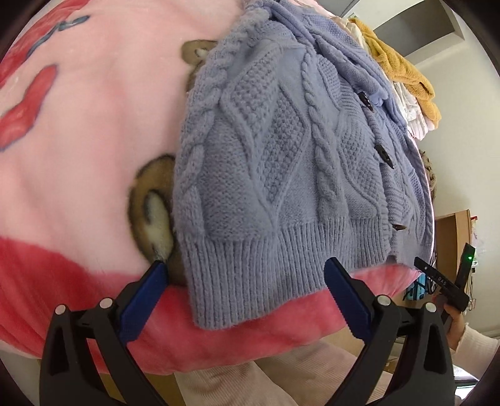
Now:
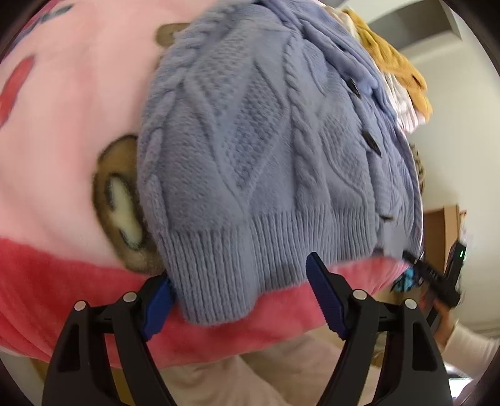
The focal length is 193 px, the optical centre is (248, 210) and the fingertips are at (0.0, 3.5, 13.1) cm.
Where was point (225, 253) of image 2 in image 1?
[251, 260]
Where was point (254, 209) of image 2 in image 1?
[283, 221]
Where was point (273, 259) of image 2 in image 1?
[299, 267]
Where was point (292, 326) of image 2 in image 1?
[311, 330]
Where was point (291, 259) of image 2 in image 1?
[314, 266]
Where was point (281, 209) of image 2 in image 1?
[305, 221]
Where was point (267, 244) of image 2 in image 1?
[294, 253]
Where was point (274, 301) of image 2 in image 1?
[297, 306]
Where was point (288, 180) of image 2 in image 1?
[311, 194]
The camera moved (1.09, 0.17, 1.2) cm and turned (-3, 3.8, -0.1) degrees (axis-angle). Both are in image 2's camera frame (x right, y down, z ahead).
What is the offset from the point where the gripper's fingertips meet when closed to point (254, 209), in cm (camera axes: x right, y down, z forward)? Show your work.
Same point in image 1: (283, 221)
Lens distortion: small
Corrected for the turn = (283, 221) rotated by (3, -3.8, 0.1) degrees = (270, 211)
Shift in x = 270 - 254 = 16 px
Pixels from centre = 270 - 248 = 22 px
Depth = (focal length * move right - pixels from centre * move ahead) / shift = (193 * 1.09 - 22 * 1.2) / 16 = (210.37 - 26.4) / 16 = 183.97 / 16 = 11.5 cm
Right of the camera = (x - centre x) * depth / focal length = (254 - 248) * 11.5 / 193 = 0.4 cm
Down from the camera = (y - centre y) * depth / focal length = (209 - 210) * 11.5 / 193 = -0.1 cm
Offset = (right, down, depth) - fingertips = (0.4, -0.1, 11.5) - (0.0, 3.5, 13.1) = (0.4, -3.6, -1.6) cm
Between the fingers? no
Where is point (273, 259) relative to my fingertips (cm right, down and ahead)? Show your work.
Same point in image 1: (299, 267)
Lens distortion: too large to triangulate
Estimated depth ≈ 12.1 cm
Right of the camera = (x - centre x) * depth / focal length = (273 - 248) * 12.1 / 193 = 1.6 cm
Down from the camera = (y - centre y) * depth / focal length = (259 - 210) * 12.1 / 193 = 3.1 cm
Offset = (right, down, depth) - fingertips = (1.6, 3.1, 12.1) - (0.0, 3.5, 13.1) = (1.6, -0.4, -1.0) cm
Between the fingers? yes
